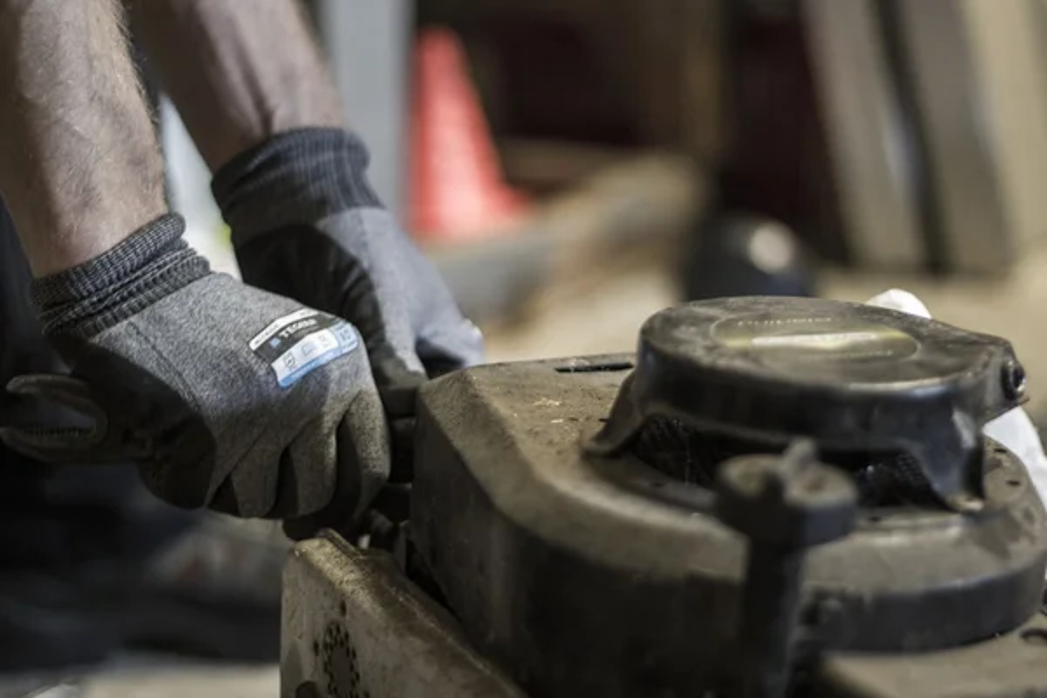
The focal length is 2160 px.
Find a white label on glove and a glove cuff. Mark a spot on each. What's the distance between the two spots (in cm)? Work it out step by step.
White label on glove: at (302, 344), depth ≈ 108.4 cm
Glove cuff: at (119, 281), depth ≈ 109.1 cm
Offset in the image plane ≈ 9.9 cm
Depth offset = 109.1 − 108.4 = 0.7 cm
Straight-line distance = √(offset in the image plane² + depth offset²) = √(9.9² + 0.7²) = 9.9 cm
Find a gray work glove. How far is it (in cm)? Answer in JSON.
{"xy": [342, 252], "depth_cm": 122.4}
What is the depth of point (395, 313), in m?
1.211
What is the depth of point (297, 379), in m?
1.086
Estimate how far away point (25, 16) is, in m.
1.097
